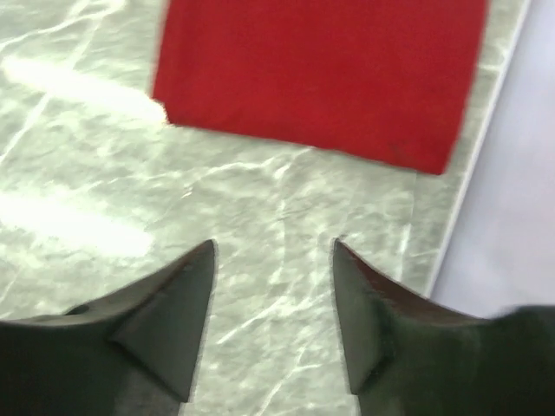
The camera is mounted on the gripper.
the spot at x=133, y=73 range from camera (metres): 0.316
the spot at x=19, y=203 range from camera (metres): 0.322
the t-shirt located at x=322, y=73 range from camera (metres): 0.299
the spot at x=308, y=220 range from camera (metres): 0.340
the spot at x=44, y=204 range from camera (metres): 0.323
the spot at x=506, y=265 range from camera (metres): 0.288
